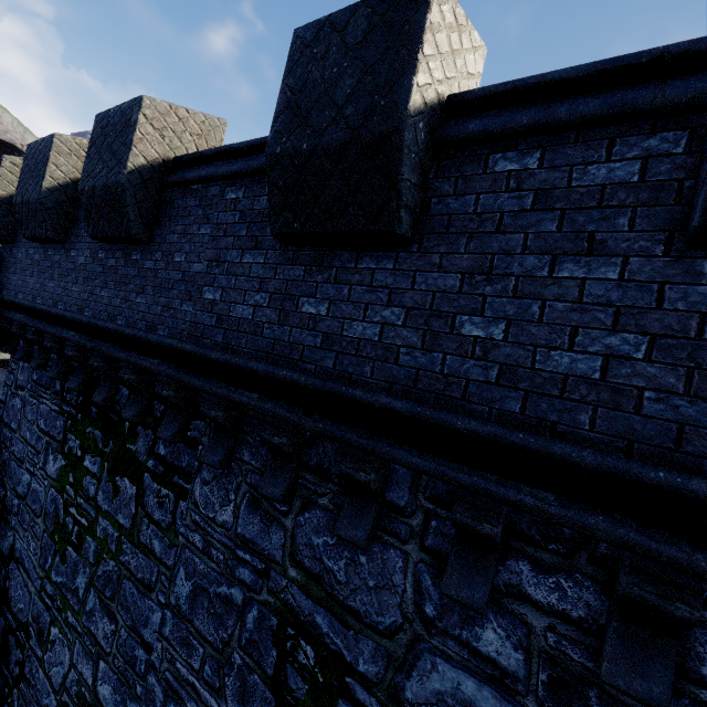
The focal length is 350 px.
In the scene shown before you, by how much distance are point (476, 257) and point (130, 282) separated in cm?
483

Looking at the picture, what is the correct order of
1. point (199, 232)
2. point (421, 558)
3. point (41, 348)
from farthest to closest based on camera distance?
1. point (41, 348)
2. point (199, 232)
3. point (421, 558)

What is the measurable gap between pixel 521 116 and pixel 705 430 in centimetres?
222

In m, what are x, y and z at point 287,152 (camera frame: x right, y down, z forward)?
(-0.55, -1.69, 2.98)

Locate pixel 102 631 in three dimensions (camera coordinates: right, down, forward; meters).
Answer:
(-3.69, 4.07, 5.18)

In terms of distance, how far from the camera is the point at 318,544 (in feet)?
11.4

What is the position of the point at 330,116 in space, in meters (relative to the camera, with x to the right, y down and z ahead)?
(-0.18, -1.85, 2.75)

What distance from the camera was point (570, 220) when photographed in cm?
226

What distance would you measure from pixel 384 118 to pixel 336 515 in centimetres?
337

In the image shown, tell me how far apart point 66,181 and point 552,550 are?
8884mm

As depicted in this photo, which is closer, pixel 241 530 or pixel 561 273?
pixel 561 273

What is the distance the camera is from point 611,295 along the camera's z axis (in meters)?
2.10

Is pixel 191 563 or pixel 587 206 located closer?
pixel 587 206

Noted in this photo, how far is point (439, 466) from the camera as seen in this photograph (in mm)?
2557

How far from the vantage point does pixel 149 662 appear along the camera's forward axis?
455 cm

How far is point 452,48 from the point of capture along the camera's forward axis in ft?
9.23

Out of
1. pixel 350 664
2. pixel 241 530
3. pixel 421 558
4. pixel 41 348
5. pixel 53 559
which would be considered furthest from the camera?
pixel 41 348

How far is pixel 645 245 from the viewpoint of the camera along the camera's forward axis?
2045 mm

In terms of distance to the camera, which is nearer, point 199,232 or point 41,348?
point 199,232

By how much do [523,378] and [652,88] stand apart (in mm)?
1880

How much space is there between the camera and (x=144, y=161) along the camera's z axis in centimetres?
469

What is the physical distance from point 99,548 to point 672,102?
318 inches

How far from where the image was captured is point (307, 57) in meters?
2.99
